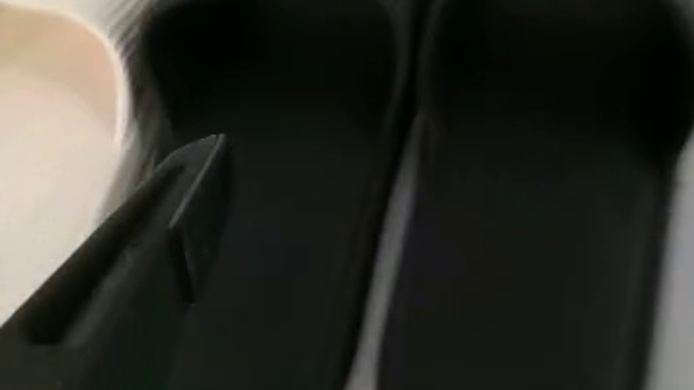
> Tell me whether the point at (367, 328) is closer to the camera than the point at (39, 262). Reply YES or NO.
YES
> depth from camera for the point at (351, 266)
24.9 centimetres
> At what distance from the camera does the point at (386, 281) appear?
25.0 centimetres
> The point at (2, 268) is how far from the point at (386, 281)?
16.0 centimetres
